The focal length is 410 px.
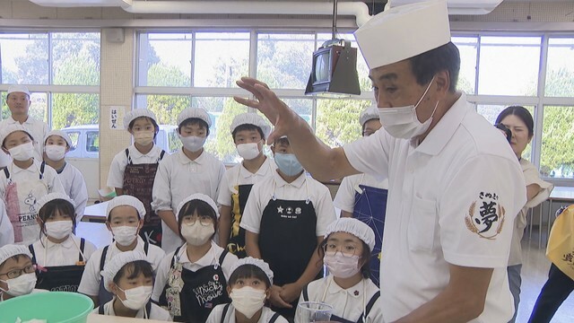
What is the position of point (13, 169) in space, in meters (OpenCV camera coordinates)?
(-1.82, 0.05, 2.74)

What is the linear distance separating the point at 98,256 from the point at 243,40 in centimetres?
564

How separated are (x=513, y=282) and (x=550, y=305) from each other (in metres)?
0.57

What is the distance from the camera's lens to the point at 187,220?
221 cm

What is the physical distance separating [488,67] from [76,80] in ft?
23.9

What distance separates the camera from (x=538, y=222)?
6.26 m

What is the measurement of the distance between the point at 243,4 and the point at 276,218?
194 inches

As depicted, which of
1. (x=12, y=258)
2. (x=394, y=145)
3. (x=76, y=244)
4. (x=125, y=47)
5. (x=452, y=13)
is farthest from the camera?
(x=125, y=47)

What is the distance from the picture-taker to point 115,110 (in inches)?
289

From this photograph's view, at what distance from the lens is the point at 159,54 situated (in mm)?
7453

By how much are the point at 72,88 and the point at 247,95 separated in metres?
3.30

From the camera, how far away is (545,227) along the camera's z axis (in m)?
6.30

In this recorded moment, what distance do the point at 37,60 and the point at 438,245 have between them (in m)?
8.67

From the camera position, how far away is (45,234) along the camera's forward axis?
92.0 inches

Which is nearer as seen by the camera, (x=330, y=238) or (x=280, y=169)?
(x=330, y=238)

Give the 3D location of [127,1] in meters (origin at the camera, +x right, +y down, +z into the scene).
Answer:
(-2.39, -2.40, 6.15)

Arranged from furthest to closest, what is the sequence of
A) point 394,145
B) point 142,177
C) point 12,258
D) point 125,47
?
point 125,47
point 142,177
point 12,258
point 394,145

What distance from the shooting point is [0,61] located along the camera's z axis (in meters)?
7.73

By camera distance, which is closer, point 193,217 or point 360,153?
point 360,153

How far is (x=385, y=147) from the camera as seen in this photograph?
1.25 m

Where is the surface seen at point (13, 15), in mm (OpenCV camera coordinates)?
(-4950, -2641, 7441)

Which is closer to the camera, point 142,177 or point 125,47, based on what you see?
point 142,177

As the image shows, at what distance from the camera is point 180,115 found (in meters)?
2.83
